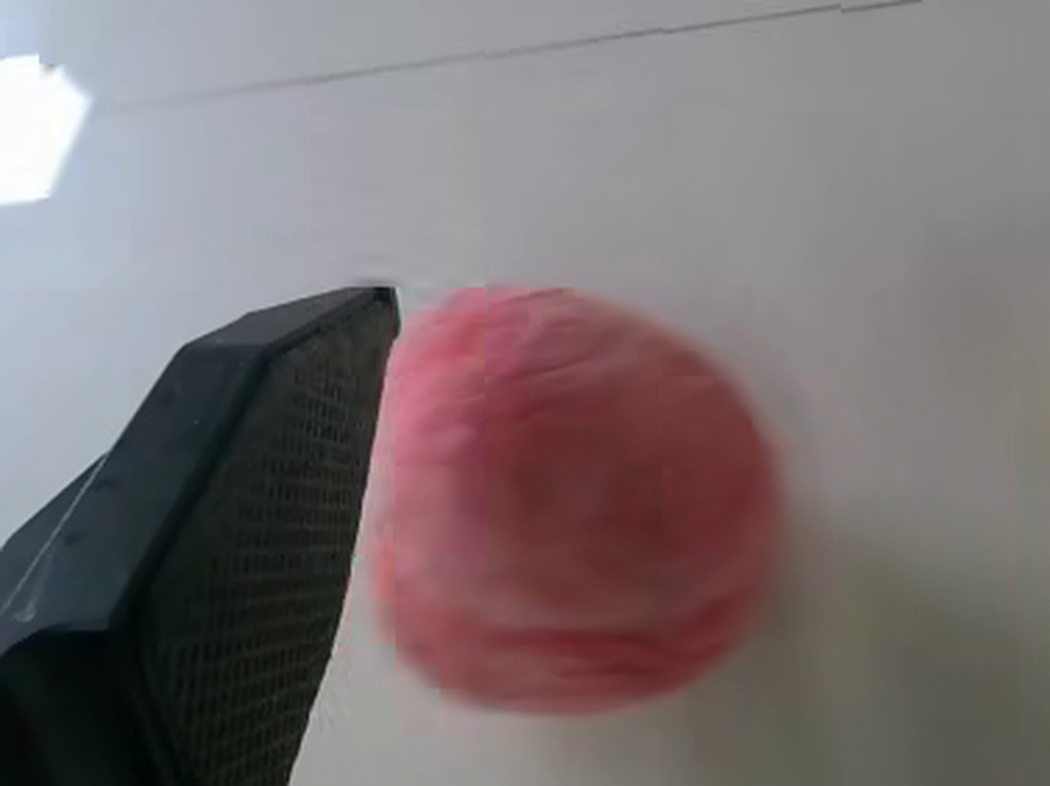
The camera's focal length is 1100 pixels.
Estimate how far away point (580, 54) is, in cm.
27.7
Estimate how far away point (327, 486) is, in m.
0.085
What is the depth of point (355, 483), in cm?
9.3
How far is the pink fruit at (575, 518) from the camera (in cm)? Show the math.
Real size ≈ 5.8 cm
Endpoints: (565, 713), (588, 295)
Size in the image = √((588 - 565)² + (713 - 295)²) = 419 px
Depth = focal length · real size / size in the image = 1100 · 5.8 / 419 = 15.2 cm
